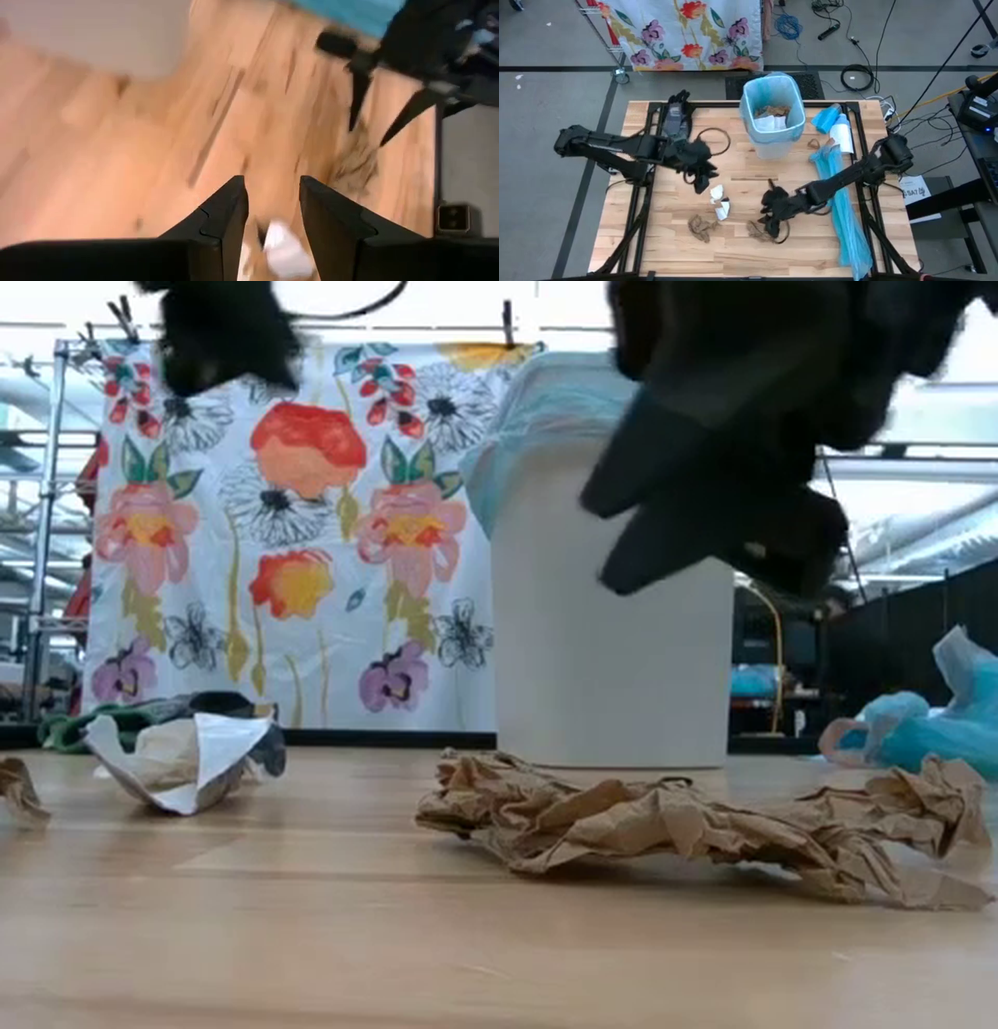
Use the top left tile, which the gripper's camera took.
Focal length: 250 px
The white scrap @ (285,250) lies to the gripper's right.
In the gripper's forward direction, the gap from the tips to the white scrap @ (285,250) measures 13.7 centimetres.
